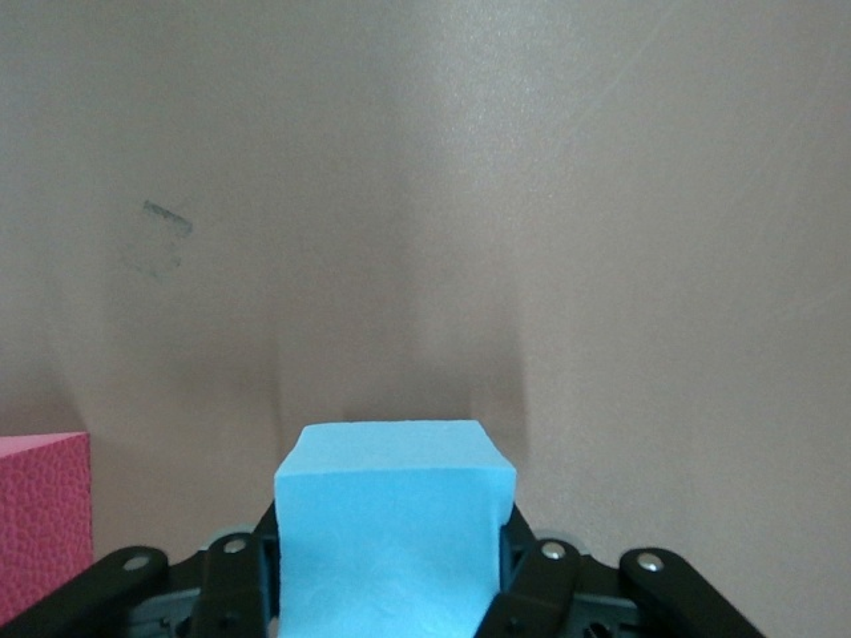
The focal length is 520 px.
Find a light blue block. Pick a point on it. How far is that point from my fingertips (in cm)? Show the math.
Where the fingertips would meet: pixel (397, 519), depth ≈ 16.4 cm
Light blue block: pixel (394, 511), depth ≈ 12.2 cm
Forward = object depth - fingertip depth = 12.2 - 16.4 = -4.2 cm
Right of the fingertips ≈ 0.2 cm
Down from the fingertips ≈ -1.8 cm
Total distance = √(forward² + right² + down²) = √((-4.2)² + 0.2² + (-1.8)²) = 4.6 cm
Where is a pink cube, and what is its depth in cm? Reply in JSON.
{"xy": [45, 472], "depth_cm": 16.3}
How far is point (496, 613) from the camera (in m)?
0.09
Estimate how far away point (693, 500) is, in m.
0.18
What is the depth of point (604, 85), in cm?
18.9
